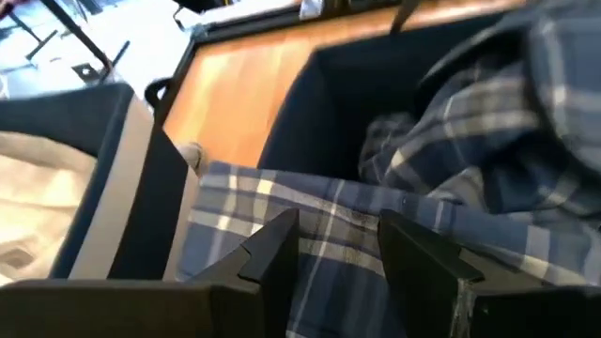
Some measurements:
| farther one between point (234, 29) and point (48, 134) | point (234, 29) |
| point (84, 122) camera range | 28 centimetres |
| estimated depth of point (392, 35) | 18 centimetres |
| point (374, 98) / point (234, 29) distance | 69 centimetres |
